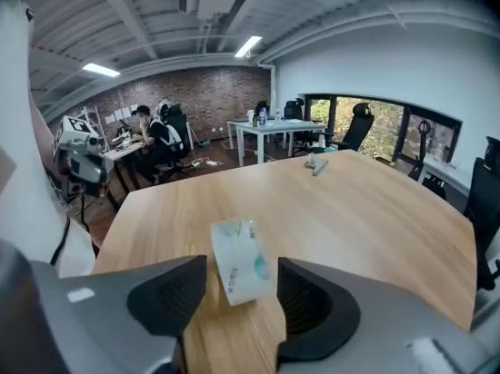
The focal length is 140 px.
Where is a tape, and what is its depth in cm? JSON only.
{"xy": [240, 260], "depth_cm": 13.3}
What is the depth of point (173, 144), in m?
1.775
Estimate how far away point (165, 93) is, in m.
3.060
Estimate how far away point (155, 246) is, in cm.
24.7
